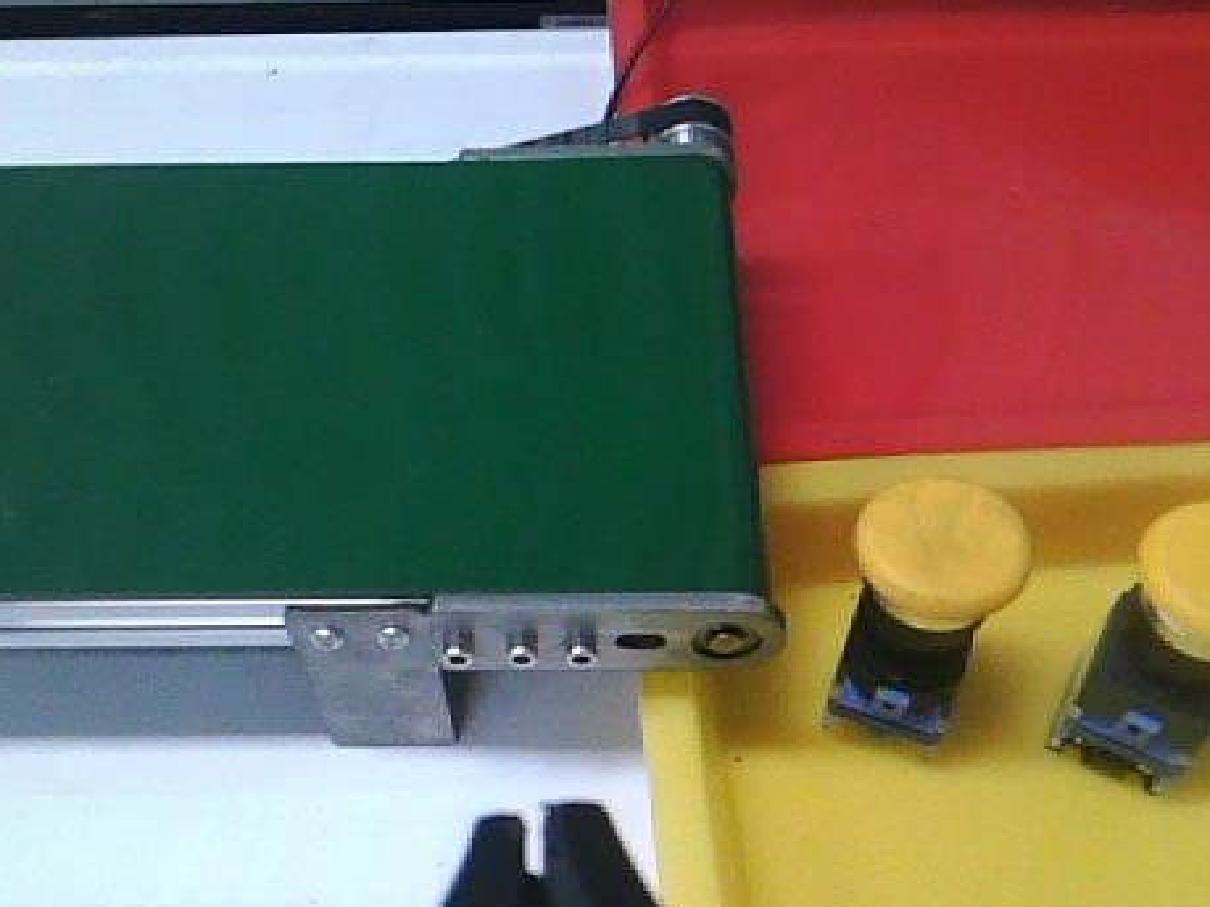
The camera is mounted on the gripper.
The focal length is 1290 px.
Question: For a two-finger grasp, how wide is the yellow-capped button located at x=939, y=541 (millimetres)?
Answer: 37mm.

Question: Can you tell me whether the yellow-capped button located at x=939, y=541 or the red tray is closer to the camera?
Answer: The yellow-capped button.

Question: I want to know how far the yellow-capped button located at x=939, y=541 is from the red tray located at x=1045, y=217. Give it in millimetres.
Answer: 218mm.

